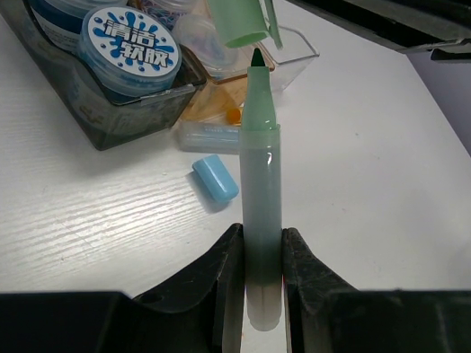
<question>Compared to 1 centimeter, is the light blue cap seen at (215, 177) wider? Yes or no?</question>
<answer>yes</answer>
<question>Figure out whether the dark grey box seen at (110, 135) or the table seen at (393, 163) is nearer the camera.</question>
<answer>the dark grey box</answer>
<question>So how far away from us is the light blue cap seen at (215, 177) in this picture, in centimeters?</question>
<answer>Around 29.1 centimeters.</answer>
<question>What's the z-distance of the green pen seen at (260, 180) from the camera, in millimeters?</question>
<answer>It's about 117 millimeters away.</answer>
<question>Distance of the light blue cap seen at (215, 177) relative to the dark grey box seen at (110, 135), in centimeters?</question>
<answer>Approximately 8.4 centimeters.</answer>
